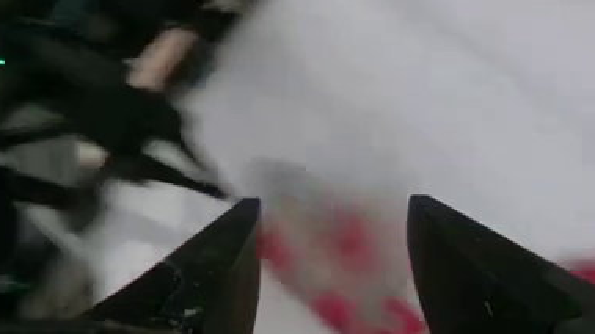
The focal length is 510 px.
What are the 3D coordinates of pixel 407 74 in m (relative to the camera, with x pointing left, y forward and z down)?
(-0.101, 0.468, -0.086)

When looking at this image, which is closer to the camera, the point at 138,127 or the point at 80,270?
the point at 138,127

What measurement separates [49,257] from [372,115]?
64.3cm

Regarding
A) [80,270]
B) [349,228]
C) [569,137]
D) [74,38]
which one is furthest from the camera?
[80,270]

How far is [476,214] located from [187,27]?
0.489 metres

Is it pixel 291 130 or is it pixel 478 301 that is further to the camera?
pixel 291 130

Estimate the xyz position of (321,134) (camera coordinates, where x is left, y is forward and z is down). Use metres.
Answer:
(-0.024, 0.518, -0.034)

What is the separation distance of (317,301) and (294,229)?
0.254 ft

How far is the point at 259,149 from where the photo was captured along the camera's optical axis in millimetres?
575

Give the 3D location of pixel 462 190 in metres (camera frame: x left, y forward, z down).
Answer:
(-0.125, 0.393, 0.017)

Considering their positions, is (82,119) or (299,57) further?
(299,57)

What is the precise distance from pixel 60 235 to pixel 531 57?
2.216 feet

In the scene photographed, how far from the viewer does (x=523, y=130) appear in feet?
1.235

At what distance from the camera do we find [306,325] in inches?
17.56

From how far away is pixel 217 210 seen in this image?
1.916 ft

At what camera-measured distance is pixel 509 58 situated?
403 millimetres

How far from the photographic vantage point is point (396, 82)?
1.556ft

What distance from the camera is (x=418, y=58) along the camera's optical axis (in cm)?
46.6

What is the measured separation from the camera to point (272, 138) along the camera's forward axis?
0.568 meters

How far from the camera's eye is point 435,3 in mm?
476

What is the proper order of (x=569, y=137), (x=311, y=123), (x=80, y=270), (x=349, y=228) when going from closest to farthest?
(x=569, y=137) → (x=349, y=228) → (x=311, y=123) → (x=80, y=270)

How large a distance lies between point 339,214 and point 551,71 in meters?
0.208

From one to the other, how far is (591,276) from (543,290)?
0.919ft
